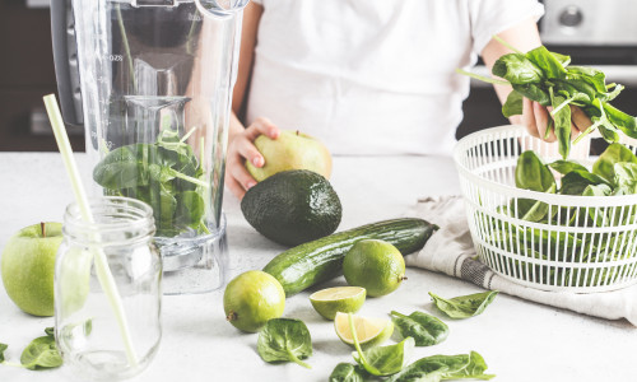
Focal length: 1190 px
### Give me the depth of the avocado seen at <293, 206>.
(a) 222.0 cm (b) 51.8 cm (c) 107.2 cm (d) 459.6 cm
(c) 107.2 cm

### Give me the depth of the point at <325, 310>.
(a) 153.1 cm (b) 96.1 cm
(b) 96.1 cm

### Give me the depth of the cucumber seen at <336, 247>.
(a) 104.0 cm (b) 24.3 cm (c) 50.3 cm (d) 11.7 cm
(a) 104.0 cm

